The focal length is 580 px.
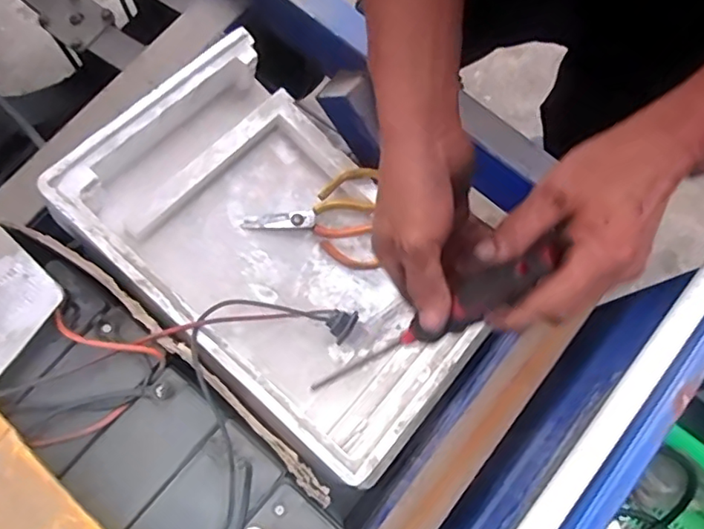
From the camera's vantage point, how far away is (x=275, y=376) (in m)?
0.583

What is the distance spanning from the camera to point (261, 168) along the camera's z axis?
663 millimetres

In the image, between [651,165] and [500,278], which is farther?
[500,278]

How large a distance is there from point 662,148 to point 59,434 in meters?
0.510

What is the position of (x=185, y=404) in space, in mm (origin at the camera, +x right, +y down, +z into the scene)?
(-154, 129, 521)

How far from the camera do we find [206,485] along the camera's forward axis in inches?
20.03

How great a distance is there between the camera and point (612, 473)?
0.401m

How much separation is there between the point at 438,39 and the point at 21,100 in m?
0.745

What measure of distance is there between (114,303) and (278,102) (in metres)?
0.289

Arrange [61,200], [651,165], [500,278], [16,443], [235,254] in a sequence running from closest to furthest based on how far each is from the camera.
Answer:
[651,165] < [500,278] < [16,443] < [61,200] < [235,254]

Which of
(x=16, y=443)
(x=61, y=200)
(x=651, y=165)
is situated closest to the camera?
(x=651, y=165)

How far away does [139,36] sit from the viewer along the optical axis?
0.952 meters

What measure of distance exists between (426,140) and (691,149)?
0.142 metres

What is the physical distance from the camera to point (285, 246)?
25.15 inches

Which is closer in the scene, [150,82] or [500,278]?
[500,278]

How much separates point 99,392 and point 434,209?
35.4cm

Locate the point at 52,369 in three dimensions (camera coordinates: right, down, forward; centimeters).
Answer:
(-27.7, 9.7, 51.8)

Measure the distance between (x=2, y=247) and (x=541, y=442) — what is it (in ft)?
1.684

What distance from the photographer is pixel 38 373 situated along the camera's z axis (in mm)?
511

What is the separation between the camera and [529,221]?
1.125 feet

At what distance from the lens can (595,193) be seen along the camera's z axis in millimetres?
327

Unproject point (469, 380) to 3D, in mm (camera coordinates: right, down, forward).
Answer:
(121, 121, 606)

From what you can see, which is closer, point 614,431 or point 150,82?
point 614,431
